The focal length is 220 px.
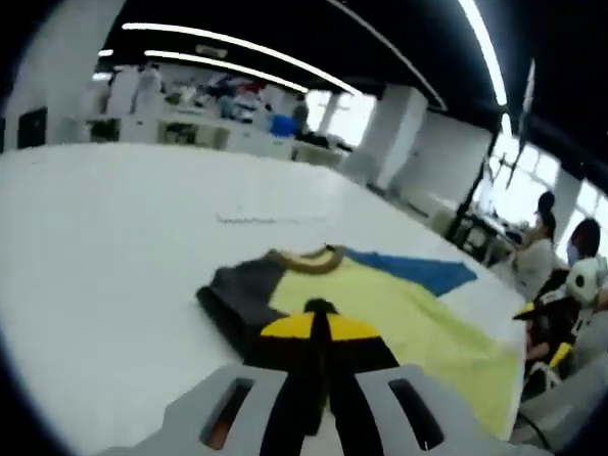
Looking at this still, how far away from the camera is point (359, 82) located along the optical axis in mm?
4270

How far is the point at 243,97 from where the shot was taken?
192.35 inches

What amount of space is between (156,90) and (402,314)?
7.686 ft

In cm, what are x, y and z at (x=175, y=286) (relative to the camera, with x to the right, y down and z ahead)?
(-15.2, 6.9, 21.6)

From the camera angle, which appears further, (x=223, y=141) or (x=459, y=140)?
(x=459, y=140)

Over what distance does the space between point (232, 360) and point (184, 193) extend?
38.1 centimetres

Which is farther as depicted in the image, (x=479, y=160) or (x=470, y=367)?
(x=479, y=160)

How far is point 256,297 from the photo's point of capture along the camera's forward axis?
0.243 m

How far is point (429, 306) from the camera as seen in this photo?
302 mm

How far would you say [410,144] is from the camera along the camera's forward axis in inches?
149.42

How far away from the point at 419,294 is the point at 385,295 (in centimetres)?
7.4

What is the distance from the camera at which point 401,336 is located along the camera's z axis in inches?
9.34

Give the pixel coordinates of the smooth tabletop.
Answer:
(105, 259)

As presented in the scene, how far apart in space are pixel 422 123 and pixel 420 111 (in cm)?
56.0

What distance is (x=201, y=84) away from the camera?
4.189 m

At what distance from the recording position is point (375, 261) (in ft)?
1.309

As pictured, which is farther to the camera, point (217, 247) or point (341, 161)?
point (341, 161)

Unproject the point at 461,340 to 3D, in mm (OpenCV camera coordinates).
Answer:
(240, 179, 237)
